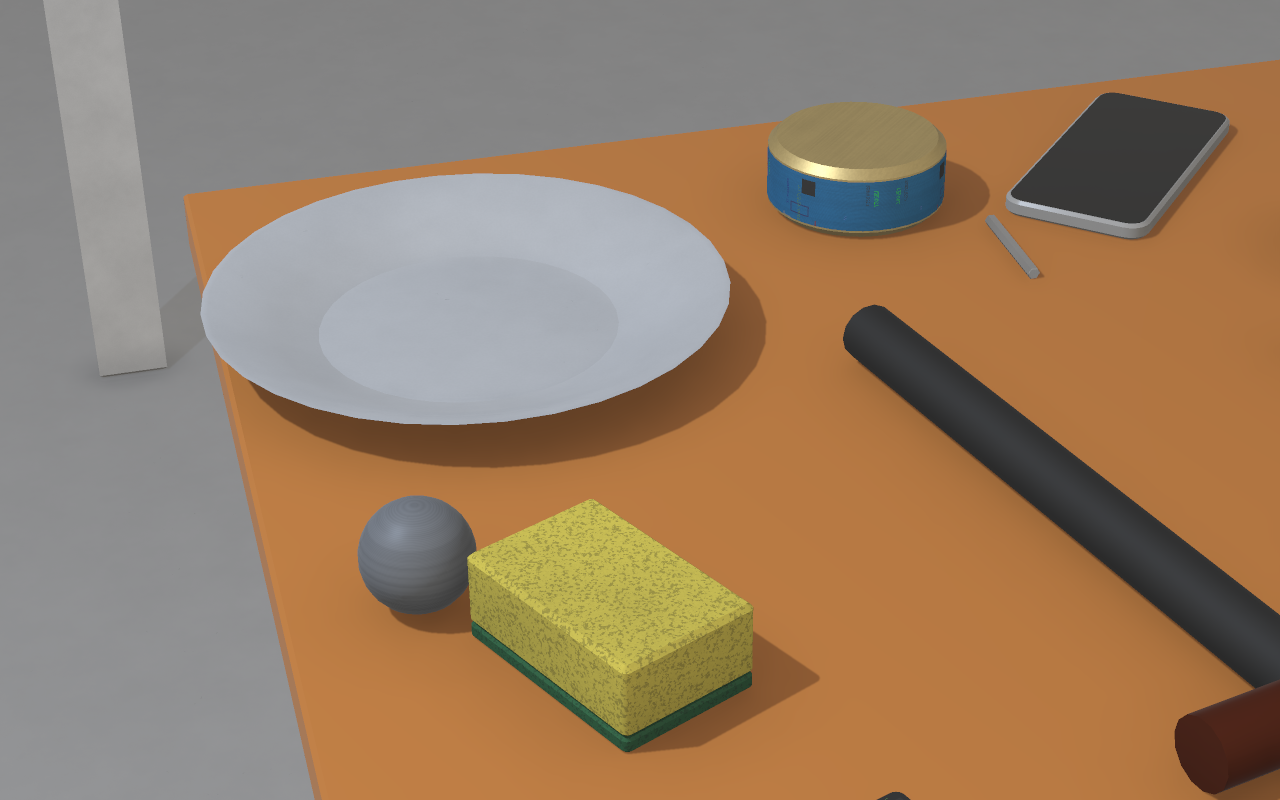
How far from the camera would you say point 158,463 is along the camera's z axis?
229.5 centimetres

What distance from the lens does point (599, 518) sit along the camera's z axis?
2.748 ft

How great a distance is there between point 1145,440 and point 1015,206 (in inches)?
8.04

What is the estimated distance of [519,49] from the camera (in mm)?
3184

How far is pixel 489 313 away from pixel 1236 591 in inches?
14.45

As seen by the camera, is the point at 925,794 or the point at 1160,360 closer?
the point at 925,794

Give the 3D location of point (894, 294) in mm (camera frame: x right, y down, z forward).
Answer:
(114, -47, 1053)

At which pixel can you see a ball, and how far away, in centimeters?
(416,554), 82.3 centimeters

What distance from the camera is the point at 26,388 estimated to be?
242.2cm

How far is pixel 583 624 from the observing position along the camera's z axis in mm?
783

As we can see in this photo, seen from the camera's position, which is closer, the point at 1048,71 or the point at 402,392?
the point at 402,392

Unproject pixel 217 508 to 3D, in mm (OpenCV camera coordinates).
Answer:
(-401, 103, 2225)

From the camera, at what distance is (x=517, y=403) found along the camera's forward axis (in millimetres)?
959

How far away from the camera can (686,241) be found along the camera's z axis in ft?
3.460

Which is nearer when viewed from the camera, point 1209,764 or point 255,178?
point 1209,764

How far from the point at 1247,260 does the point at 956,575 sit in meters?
0.296

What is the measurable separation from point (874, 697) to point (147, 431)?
164.6 centimetres

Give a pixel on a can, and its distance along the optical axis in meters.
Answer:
(856, 168), 1.085 meters

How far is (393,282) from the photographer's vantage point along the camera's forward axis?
1.060 metres
